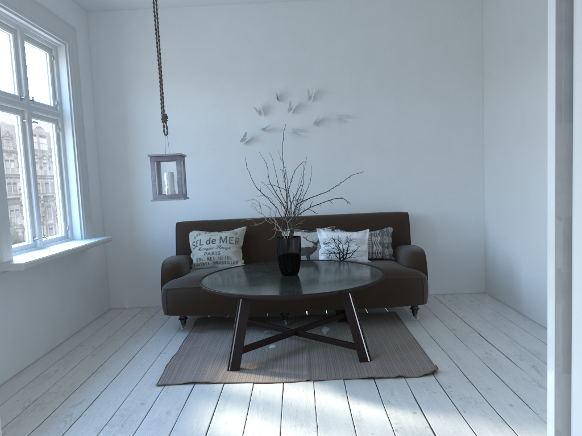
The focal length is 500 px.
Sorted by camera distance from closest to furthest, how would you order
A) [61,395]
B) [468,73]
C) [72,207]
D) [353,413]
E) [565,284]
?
[565,284], [353,413], [61,395], [72,207], [468,73]

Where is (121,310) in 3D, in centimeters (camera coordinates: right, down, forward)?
(-163, 80, 484)

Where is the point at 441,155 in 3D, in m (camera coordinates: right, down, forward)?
(1.42, -0.68, 4.77)

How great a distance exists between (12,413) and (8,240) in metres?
1.05

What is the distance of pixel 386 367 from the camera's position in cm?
307

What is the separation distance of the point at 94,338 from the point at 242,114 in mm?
2357

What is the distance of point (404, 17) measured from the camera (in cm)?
465

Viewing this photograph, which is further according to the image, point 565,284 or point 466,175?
point 466,175

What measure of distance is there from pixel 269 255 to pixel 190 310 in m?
0.95

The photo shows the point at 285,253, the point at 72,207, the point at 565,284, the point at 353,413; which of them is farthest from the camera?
the point at 72,207

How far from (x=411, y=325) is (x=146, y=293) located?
8.35 feet

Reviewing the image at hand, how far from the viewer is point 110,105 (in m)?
4.74

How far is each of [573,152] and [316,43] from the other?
3951 millimetres

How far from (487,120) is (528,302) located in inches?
67.5

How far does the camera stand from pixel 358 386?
2.82 m

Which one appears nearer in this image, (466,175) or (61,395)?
(61,395)

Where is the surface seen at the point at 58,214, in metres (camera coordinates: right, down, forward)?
(-1.89, -0.11, 4.10)

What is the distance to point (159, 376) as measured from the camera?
3.11 metres

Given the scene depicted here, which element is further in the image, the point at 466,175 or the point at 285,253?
the point at 466,175

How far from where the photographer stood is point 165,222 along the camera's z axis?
4843 millimetres

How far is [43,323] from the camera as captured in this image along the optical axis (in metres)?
3.63

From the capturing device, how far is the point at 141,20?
15.3ft

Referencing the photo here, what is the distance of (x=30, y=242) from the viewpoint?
3.64m
